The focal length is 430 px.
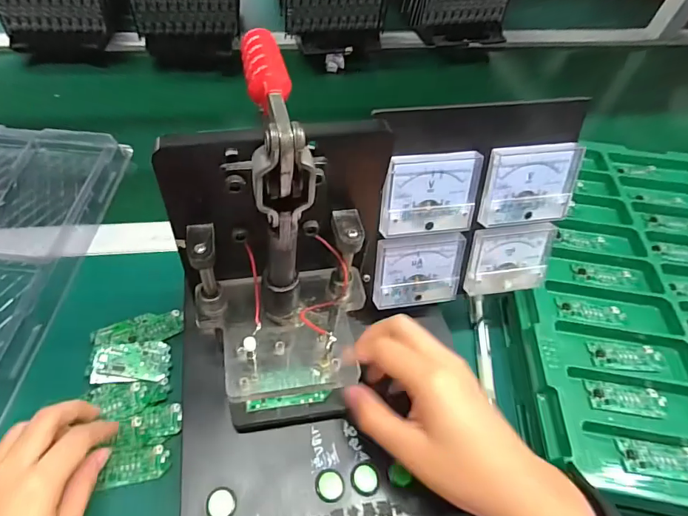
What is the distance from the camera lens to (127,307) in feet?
1.721

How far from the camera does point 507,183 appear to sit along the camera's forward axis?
316 mm

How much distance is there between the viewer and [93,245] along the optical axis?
0.431 m

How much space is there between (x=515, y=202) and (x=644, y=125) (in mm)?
1097

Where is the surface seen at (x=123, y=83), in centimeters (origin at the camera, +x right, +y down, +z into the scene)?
(-37.9, -30.0, 66.7)

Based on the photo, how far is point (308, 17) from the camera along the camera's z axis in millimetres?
676

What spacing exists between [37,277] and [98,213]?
0.104 meters

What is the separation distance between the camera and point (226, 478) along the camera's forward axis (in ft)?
0.928

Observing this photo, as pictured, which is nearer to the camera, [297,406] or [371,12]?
[297,406]

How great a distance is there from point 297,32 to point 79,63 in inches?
14.42

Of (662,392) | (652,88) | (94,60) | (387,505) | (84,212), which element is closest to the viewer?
(387,505)

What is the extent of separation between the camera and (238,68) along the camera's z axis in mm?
693

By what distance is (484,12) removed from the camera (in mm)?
767

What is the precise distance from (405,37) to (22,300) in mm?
740

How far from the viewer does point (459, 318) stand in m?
0.439

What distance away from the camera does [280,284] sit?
23.8cm

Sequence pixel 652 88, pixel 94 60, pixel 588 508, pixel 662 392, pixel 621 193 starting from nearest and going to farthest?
pixel 588 508 → pixel 662 392 → pixel 621 193 → pixel 94 60 → pixel 652 88

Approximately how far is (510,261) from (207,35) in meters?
0.587

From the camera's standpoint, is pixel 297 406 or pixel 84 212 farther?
pixel 84 212

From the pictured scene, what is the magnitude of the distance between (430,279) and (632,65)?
926mm

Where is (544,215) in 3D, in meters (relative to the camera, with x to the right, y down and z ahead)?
(0.145, -0.033, 0.331)

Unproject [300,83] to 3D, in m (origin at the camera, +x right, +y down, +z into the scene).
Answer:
(-0.079, -0.311, 0.727)

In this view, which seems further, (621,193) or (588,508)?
(621,193)
